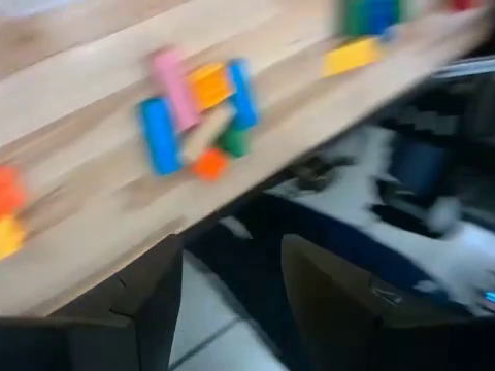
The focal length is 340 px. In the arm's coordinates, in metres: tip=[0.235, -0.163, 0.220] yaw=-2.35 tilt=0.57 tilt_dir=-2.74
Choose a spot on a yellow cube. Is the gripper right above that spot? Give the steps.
Yellow cube: pixel (1, 236)
Spot straight below the gripper: (75, 87)
Error right in the picture ≈ -0.087 m
Error up in the picture ≈ -0.101 m
Picture right, in the arm's axes = (cos(yaw), sin(yaw)) = (cos(-2.35), sin(-2.35)) = (-0.703, -0.711)
Picture up, in the arm's axes = (-sin(yaw), cos(yaw)) = (0.711, -0.703)
Move = error right * picture right + error up * picture up = -0.087 * (-0.703, -0.711) + (-0.101) * (0.711, -0.703) = (-0.011, 0.133) m
Target = tip + move = (0.235, -0.163) + (-0.011, 0.133) = (0.224, -0.030) m
Distance to move = sqrt((-0.011)^2 + 0.133^2) = 0.133 m
Lined up (within 0.02 m)? 0.133 >= 0.02, so no
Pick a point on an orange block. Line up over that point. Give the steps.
Orange block: pixel (210, 166)
Spot straight below the gripper: (75, 87)
Error right in the picture ≈ 0.118 m
Error up in the picture ≈ -0.095 m
Picture right, in the arm's axes = (cos(yaw), sin(yaw)) = (cos(-2.35), sin(-2.35)) = (-0.703, -0.711)
Picture up, in the arm's axes = (-sin(yaw), cos(yaw)) = (0.711, -0.703)
Move = error right * picture right + error up * picture up = 0.118 * (-0.703, -0.711) + (-0.095) * (0.711, -0.703) = (-0.150, -0.017) m
Target = tip + move = (0.235, -0.163) + (-0.150, -0.017) = (0.085, -0.180) m
Distance to move = sqrt((-0.150)^2 + (-0.017)^2) = 0.151 m
Already lined up (within 0.02 m)? 0.151 >= 0.02, so no
